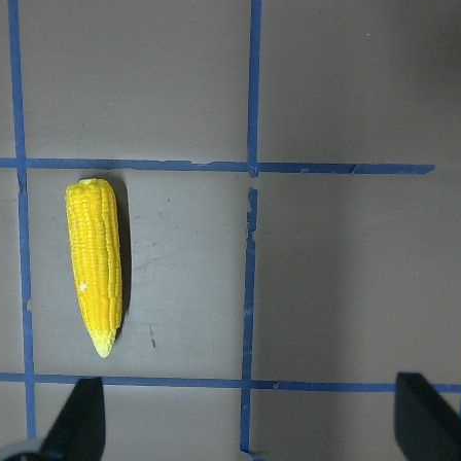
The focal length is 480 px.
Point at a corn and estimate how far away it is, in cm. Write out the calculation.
Position in the image: (90, 198)
Endpoints: (88, 179), (104, 356)
Size in pixels = sqrt((104 - 88)^2 + (356 - 179)^2) = 178 px
Physical size: about 18.5 cm
Distance from the camera = focal length * physical size / size in pixels = 480 * 18.5 / 178 = 49.9 cm
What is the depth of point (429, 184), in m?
0.49
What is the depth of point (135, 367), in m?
0.53
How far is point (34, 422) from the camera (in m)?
0.54
